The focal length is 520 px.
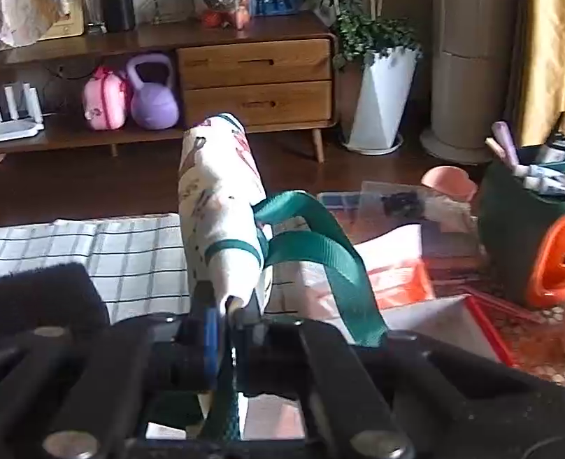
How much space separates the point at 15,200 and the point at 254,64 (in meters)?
0.937

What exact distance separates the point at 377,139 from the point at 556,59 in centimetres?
69.2

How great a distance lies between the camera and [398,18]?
167.6 cm

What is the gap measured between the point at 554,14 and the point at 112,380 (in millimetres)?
1579

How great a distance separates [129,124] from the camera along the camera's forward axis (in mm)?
1707

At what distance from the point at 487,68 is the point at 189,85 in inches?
38.35

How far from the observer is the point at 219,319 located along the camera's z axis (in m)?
0.126

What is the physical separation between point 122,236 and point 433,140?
143.4 cm

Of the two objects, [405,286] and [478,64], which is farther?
[478,64]

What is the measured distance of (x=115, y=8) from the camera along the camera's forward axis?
1.651m

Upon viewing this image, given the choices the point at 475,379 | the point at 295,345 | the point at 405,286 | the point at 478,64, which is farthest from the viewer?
the point at 478,64

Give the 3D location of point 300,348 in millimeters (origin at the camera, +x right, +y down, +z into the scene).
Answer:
(4, 24, 105)

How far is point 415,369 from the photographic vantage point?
0.089 m

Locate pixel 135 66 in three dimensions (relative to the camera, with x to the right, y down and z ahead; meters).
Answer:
(-0.486, -0.538, 1.626)

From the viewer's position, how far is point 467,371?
0.088m

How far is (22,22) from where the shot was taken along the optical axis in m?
1.605

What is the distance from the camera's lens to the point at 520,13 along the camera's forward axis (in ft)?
4.491

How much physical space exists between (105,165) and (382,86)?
40.03 inches

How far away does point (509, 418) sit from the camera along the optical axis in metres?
0.068

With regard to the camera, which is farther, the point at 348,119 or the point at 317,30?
the point at 348,119

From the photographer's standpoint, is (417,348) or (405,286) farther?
(405,286)

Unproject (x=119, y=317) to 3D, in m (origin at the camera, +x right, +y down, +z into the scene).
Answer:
(-0.173, 0.097, 0.538)

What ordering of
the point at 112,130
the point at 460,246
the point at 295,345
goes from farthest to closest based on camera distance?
1. the point at 112,130
2. the point at 460,246
3. the point at 295,345
